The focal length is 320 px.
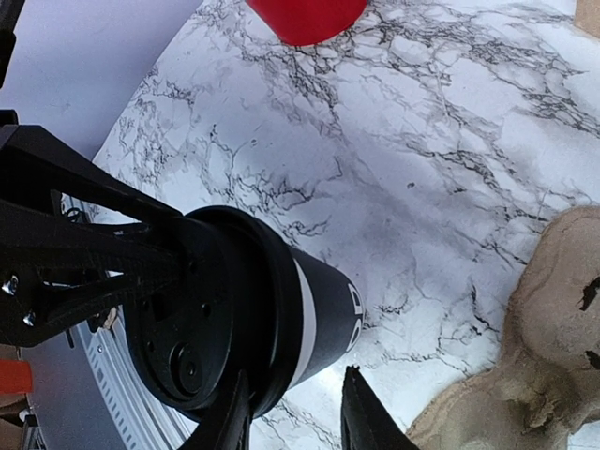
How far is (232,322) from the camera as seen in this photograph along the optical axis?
8.8 centimetres

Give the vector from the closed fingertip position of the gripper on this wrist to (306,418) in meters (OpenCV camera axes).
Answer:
(0.008, 0.083, 0.101)

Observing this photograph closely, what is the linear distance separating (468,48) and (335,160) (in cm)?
13.8

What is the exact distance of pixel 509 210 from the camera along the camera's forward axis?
16.2cm

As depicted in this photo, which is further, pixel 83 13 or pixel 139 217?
pixel 83 13

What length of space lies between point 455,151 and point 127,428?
1.392 ft

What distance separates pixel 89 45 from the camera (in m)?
0.389

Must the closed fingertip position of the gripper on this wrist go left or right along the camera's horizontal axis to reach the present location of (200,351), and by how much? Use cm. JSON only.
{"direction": "left", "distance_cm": 3.1}

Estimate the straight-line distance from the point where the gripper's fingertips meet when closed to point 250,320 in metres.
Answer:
0.027

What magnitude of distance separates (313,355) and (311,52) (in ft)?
0.855

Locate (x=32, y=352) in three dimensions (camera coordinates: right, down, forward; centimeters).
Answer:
(-56.3, 28.3, 50.3)

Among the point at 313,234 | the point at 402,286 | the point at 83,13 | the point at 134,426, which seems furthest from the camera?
the point at 83,13

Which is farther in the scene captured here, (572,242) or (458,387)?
(458,387)

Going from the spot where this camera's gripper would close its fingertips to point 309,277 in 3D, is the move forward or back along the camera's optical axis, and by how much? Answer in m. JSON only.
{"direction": "forward", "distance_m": 0.023}

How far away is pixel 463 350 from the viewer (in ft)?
0.519

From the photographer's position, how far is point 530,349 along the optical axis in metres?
0.123

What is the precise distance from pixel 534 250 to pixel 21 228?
222 millimetres

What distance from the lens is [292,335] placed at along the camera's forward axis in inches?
3.67

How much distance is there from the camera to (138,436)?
277 millimetres

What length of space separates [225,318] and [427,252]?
138 millimetres

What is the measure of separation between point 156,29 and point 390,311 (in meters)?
0.526

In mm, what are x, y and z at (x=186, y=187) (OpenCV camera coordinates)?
(-107, -35, 314)

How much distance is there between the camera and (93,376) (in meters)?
0.344

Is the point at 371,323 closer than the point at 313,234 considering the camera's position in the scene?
Yes

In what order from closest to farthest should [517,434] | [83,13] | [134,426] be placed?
[517,434] < [134,426] < [83,13]

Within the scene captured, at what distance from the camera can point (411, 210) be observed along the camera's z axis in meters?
0.195

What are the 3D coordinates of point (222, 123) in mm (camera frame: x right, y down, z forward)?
(-70, -99, 310)
